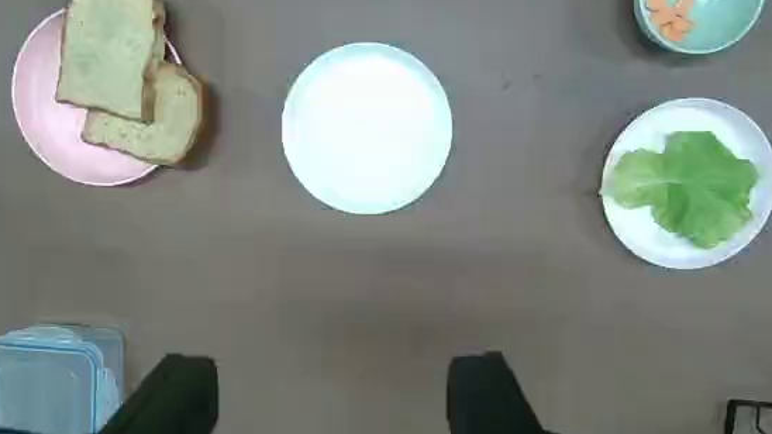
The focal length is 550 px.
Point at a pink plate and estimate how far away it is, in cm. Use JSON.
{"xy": [42, 131], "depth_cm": 61.5}
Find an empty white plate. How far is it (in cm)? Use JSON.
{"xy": [366, 128], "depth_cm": 59.8}
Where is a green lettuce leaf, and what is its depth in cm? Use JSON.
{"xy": [692, 179], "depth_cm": 58.2}
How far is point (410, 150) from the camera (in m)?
0.604
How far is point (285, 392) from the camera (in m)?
0.650
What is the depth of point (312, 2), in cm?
60.0
